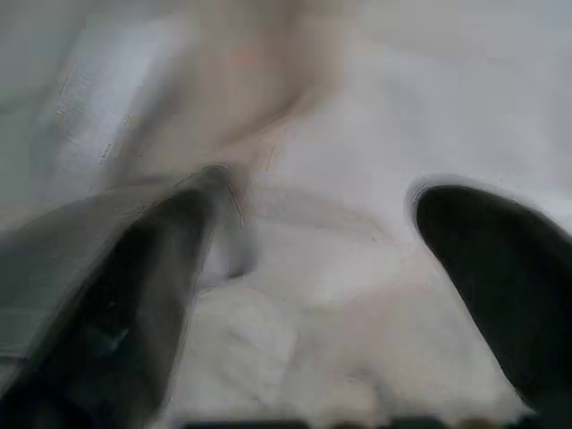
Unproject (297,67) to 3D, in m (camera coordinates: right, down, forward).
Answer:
(0.019, -0.329, 0.847)

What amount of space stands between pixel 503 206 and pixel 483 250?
10mm

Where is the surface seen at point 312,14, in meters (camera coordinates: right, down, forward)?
(0.055, -0.451, 0.842)

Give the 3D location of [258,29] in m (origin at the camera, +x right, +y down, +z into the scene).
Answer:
(-0.071, -0.414, 0.839)

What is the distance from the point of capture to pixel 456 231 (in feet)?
0.281

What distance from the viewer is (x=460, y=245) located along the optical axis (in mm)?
85

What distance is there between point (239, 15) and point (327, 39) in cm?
21.2

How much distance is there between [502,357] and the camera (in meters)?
0.076

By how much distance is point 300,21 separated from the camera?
842 millimetres

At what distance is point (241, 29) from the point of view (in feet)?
2.742

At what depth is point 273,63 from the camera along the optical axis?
33.22 inches

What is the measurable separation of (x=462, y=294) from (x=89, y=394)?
82 mm

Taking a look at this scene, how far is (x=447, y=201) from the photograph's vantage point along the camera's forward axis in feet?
0.299

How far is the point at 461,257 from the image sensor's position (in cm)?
8.5

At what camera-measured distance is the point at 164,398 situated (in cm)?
7.1
